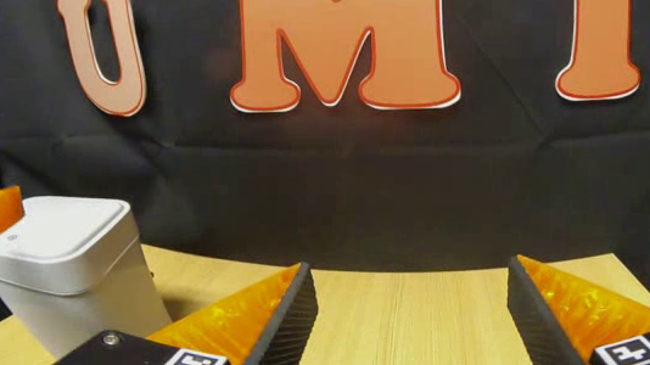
Prompt: How much more distant from the viewpoint is the surface at (281, 113) than the surface at (500, 56) (centimetres)? Round it.
Response: 11 centimeters

Prompt: Give me the depth of the surface at (633, 125). I need it in centimetres. Round it.
Response: 48 centimeters

Prompt: How far does the surface at (199, 97) sit from the surface at (625, 175) (centimetres)? Round it.
Response: 75 centimeters

Prompt: Need depth of the surface at (625, 175) from the camera. I need it in centimetres. Round it.
Response: 52 centimeters

